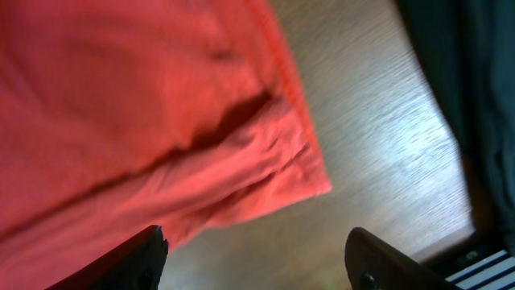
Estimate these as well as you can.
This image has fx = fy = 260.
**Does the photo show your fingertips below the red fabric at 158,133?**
Yes.

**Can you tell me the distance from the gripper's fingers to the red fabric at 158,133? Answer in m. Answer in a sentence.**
The red fabric at 158,133 sits 0.156 meters from the gripper's fingertips.

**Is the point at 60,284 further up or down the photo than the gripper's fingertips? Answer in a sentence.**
In the photo, the point at 60,284 appears further down.

